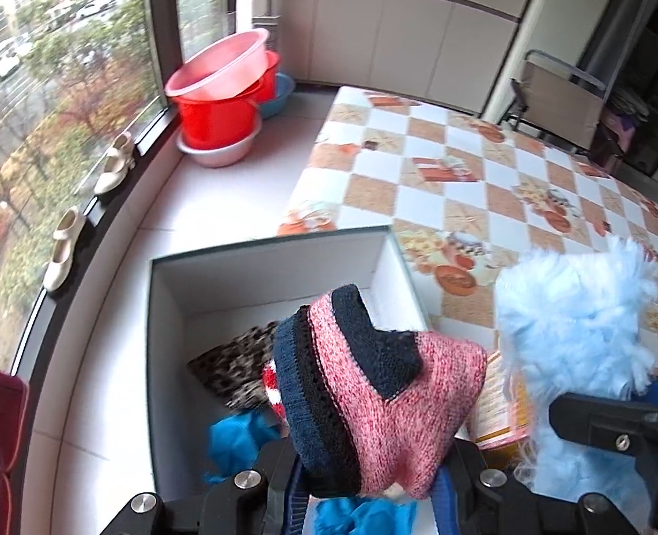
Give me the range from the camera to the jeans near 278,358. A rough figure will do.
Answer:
I can't see the jeans here.
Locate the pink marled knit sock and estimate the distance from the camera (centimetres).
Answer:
407,391, 8cm
